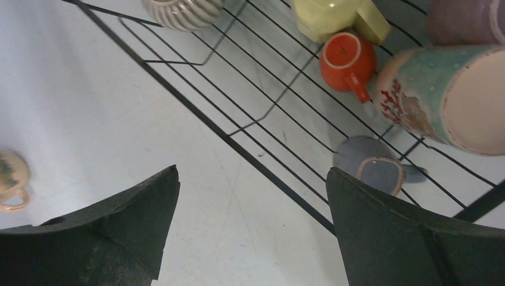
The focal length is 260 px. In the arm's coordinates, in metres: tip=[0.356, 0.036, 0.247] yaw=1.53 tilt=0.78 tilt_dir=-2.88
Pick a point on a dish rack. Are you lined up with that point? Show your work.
Dish rack: pixel (237, 68)
Spot straight below the gripper: (298, 131)
Gap right in the image ≈ -0.090 m
Gap up in the image ≈ 0.088 m
Image right, in the arm's axes = (cos(yaw), sin(yaw)) = (cos(1.53), sin(1.53)) = (0.041, 0.999)
Image up, in the arm's axes = (-sin(yaw), cos(yaw)) = (-0.999, 0.041)
Move = gap right × image right + gap up × image up = -0.090 × (0.041, 0.999) + 0.088 × (-0.999, 0.041) = (-0.092, -0.086) m
Target = tip + move = (0.356, 0.036) + (-0.092, -0.086) = (0.264, -0.050) m
Distance to move = √((-0.092)² + (-0.086)²) = 0.126 m
Lined up (within 0.02 m)? 0.126 ≥ 0.02, so no
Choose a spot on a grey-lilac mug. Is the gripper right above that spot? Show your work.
Grey-lilac mug: pixel (365, 159)
Spot straight below the gripper: (298, 131)
Gap right in the image ≈ 0.079 m
Gap up in the image ≈ -0.015 m
Image right, in the arm's axes = (cos(yaw), sin(yaw)) = (cos(1.53), sin(1.53)) = (0.041, 0.999)
Image up, in the arm's axes = (-sin(yaw), cos(yaw)) = (-0.999, 0.041)
Move = gap right × image right + gap up × image up = 0.079 × (0.041, 0.999) + (-0.015) × (-0.999, 0.041) = (0.018, 0.078) m
Target = tip + move = (0.356, 0.036) + (0.018, 0.078) = (0.374, 0.114) m
Distance to move = √(0.018² + 0.078²) = 0.080 m
Lined up (within 0.02 m)? 0.080 ≥ 0.02, so no
